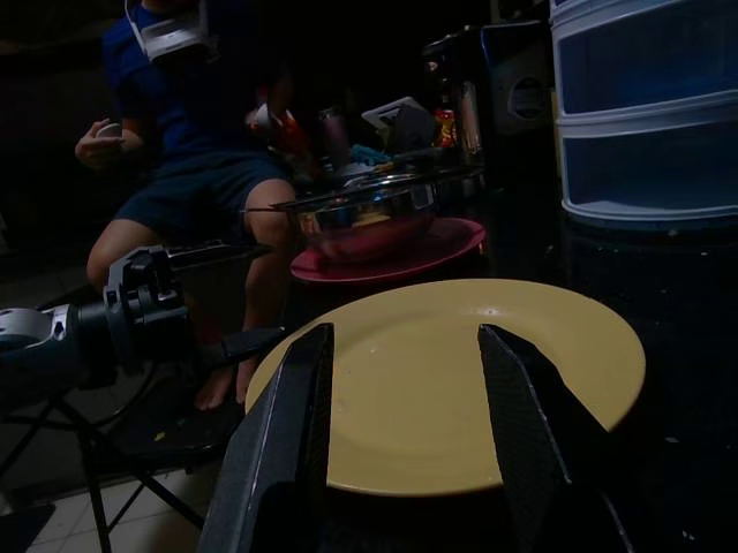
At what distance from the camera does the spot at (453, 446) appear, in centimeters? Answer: 20.2 cm
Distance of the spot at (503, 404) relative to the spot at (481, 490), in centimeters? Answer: 7.9 cm
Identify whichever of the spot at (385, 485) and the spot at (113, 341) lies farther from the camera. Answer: the spot at (113, 341)
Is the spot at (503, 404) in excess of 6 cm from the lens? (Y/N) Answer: Y
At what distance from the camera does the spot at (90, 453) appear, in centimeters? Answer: 100.1 cm
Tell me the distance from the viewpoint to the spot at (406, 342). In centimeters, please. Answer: 31.7 cm
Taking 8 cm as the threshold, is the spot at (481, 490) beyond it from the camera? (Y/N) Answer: Y
